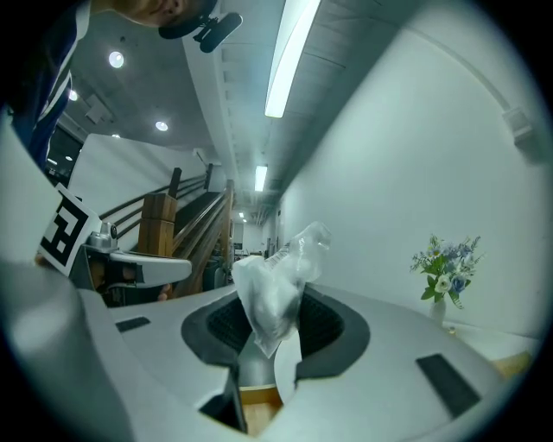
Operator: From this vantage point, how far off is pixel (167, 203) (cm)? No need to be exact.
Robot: 63 cm
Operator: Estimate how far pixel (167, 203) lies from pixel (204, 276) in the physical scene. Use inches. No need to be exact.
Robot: 56 in
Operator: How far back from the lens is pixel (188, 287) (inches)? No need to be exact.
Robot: 45 in
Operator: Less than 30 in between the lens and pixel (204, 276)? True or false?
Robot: False
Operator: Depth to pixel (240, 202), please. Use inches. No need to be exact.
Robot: 166 in
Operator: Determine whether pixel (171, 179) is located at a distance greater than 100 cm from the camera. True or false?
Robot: True
